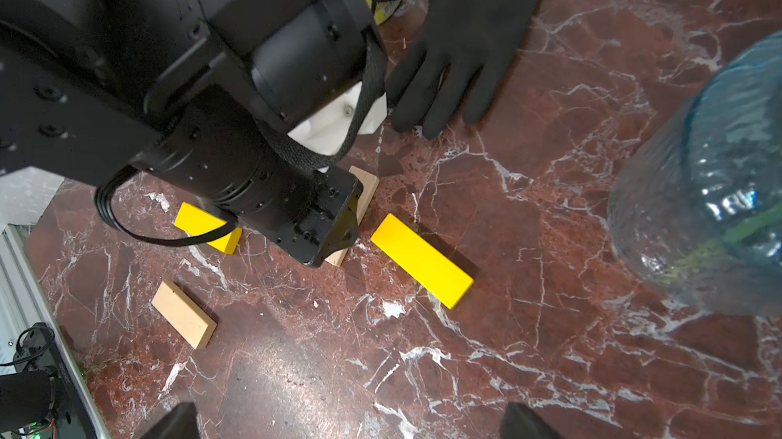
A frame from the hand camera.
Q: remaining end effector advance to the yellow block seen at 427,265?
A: 17.4 cm along the approach axis.
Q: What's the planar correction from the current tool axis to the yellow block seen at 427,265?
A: The gripper should go 6.5 cm right and 6.2 cm down.
